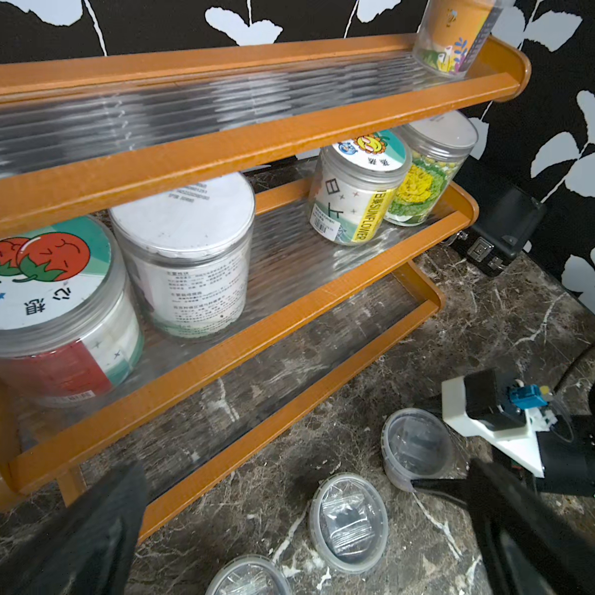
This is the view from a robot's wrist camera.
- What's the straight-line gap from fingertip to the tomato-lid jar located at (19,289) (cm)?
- 16.0 centimeters
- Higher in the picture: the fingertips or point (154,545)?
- the fingertips
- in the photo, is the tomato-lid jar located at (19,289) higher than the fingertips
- yes
